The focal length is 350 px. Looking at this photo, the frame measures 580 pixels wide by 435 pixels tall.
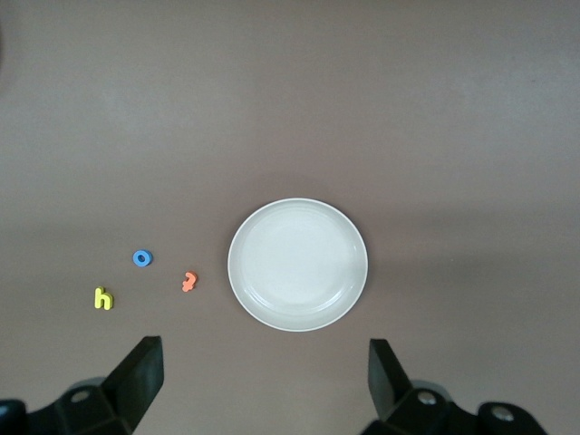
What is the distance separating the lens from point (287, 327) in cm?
52.3

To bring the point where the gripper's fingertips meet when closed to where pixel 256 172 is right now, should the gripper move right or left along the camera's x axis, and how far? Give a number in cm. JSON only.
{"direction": "left", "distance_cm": 3.9}

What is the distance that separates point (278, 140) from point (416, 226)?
233 mm

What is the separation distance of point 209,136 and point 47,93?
0.232m

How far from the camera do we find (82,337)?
55.4cm

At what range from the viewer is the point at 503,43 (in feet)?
1.504

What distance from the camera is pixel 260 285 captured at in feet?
1.724

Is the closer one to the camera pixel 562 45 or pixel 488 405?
pixel 488 405

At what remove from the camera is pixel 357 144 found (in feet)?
1.599

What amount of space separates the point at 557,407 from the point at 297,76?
653mm

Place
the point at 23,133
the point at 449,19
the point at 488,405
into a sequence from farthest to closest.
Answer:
the point at 23,133 > the point at 449,19 > the point at 488,405

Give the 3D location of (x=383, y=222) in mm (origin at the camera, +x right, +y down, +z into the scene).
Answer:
(132, 5, 508)

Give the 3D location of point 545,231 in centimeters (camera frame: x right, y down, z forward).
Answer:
(36.8, 1.8, 50.6)

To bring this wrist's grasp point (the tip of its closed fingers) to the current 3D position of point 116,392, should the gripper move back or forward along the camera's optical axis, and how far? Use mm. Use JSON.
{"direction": "back", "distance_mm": 51}

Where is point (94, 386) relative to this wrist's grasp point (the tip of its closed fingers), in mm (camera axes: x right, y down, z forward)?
(-52, -7, -54)

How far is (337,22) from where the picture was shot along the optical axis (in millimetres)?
457

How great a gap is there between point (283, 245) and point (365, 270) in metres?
0.124

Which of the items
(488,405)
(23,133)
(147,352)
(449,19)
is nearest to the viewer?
(488,405)

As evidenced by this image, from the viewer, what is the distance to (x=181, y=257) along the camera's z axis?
0.524m

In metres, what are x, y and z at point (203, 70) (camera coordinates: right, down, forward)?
(-0.120, -0.201, 0.472)

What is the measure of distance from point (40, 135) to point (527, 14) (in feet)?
2.233

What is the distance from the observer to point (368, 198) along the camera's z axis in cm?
50.1

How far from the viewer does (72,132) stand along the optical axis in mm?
491

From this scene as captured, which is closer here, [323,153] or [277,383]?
[323,153]

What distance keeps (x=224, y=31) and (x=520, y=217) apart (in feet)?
1.606

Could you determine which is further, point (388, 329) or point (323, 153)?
point (388, 329)

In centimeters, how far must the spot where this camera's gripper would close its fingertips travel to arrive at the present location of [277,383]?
45.0
